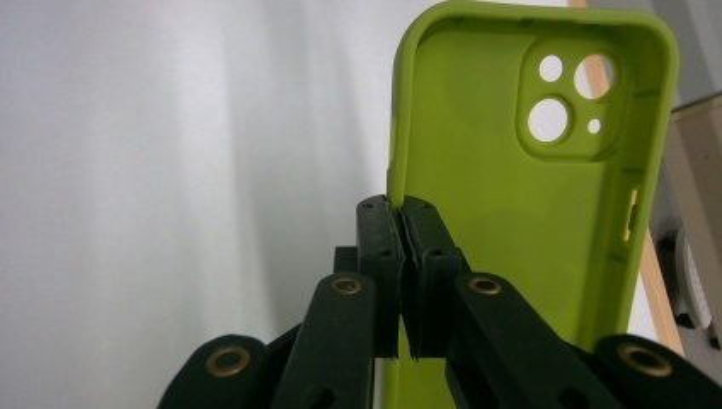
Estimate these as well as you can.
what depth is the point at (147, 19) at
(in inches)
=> Approximately 6.4 inches.
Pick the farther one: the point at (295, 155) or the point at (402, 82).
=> The point at (295, 155).
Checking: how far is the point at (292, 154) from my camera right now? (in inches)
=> Approximately 7.2 inches.
